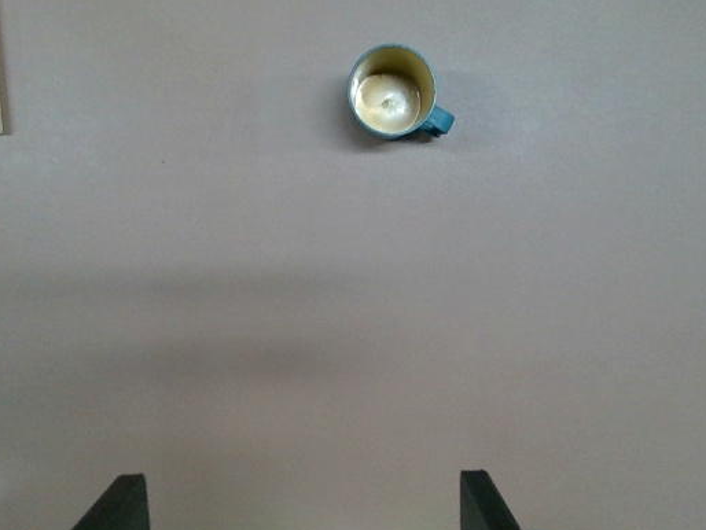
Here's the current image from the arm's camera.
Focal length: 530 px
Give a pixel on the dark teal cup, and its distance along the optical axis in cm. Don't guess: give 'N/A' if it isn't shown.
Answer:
column 393, row 94, 58 cm
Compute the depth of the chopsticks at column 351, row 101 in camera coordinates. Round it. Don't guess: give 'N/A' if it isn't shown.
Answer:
N/A
